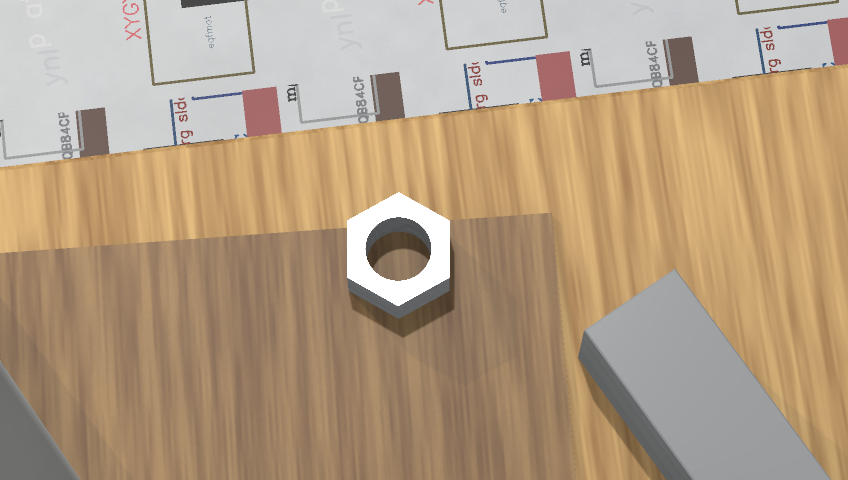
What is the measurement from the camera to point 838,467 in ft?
2.83

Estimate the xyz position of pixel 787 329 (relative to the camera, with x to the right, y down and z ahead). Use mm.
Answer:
(116, 28, 873)

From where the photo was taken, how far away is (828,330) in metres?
0.87

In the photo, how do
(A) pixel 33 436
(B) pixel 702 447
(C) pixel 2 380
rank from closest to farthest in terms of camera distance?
1. (C) pixel 2 380
2. (A) pixel 33 436
3. (B) pixel 702 447

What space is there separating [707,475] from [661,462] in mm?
30

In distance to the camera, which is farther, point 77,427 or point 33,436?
point 77,427

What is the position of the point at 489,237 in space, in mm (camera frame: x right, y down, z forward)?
(21, -1, 879)

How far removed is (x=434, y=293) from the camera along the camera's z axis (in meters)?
0.87

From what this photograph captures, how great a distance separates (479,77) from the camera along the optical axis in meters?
1.56

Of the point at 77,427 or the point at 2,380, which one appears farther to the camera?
the point at 77,427

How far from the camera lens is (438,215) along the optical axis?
0.86 meters

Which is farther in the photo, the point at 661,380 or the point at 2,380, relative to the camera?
the point at 661,380

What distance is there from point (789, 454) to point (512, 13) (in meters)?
0.78

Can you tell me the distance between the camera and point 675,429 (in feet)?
2.71

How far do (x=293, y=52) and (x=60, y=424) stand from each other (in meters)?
0.73

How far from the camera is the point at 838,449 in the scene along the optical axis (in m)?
0.86

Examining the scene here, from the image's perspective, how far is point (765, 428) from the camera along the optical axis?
2.712ft

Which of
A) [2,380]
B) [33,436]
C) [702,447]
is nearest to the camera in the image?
[2,380]

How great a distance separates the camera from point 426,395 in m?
0.86

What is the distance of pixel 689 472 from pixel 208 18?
2.637 ft

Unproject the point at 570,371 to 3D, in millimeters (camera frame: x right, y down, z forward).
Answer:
(46, 42, 870)

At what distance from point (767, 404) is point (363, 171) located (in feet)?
0.51

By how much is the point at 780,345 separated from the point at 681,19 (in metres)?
0.72
